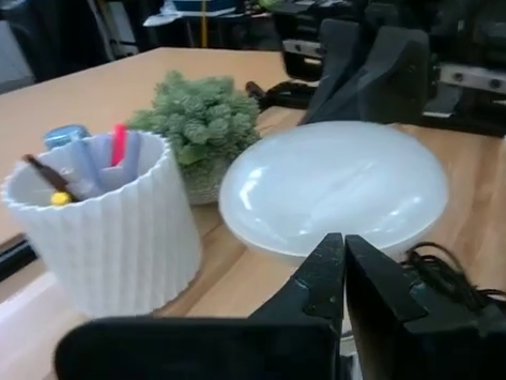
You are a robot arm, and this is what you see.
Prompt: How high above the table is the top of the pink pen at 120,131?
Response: 13.0 centimeters

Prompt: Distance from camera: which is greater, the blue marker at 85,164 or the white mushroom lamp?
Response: the blue marker

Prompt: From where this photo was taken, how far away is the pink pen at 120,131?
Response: 29.8 centimeters

